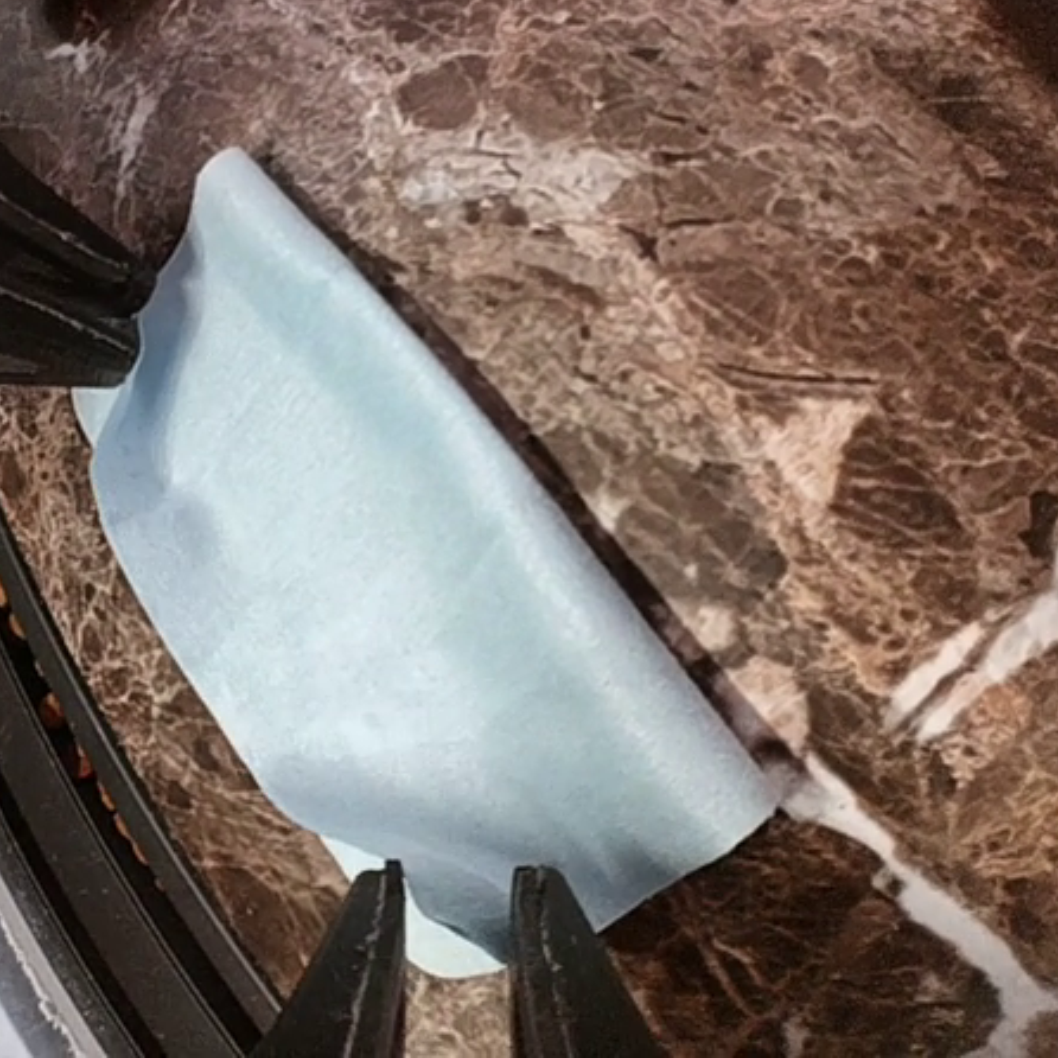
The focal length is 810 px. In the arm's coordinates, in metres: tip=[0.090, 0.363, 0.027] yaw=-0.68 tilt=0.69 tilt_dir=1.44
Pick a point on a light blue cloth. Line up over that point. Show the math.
Light blue cloth: pixel (390, 617)
Going straight down, the gripper lands at: (503, 865)
Gap right in the image ≈ -0.017 m
Gap up in the image ≈ 0.037 m
Image right, in the arm's axes = (cos(yaw), sin(yaw)) = (cos(-0.68), sin(-0.68)) = (0.778, -0.629)
Image up, in the arm's axes = (-sin(yaw), cos(yaw)) = (0.629, 0.778)
Move = gap right * image right + gap up * image up = -0.017 * (0.778, -0.629) + 0.037 * (0.629, 0.778) = (0.010, 0.039) m
Goal = tip + move = (0.090, 0.363) + (0.010, 0.039) = (0.100, 0.402) m
Distance to move = sqrt(0.010^2 + 0.039^2) = 0.040 m
Already lined up (within 0.02 m)? 0.040 >= 0.02, so no
